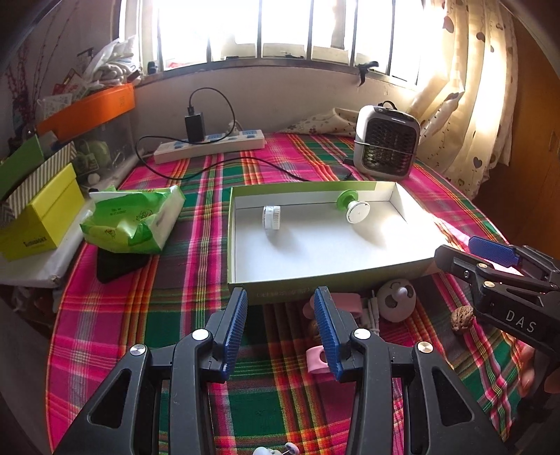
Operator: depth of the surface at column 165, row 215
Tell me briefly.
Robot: The depth of the surface at column 165, row 215 is 20.7 cm.
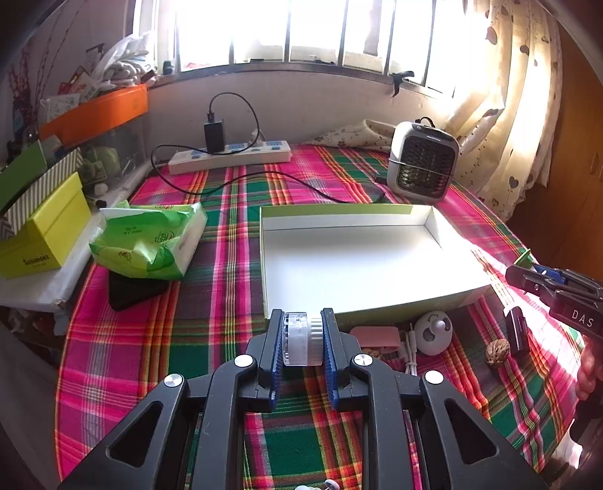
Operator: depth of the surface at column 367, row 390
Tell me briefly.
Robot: The depth of the surface at column 367, row 390 is 6.6 cm.
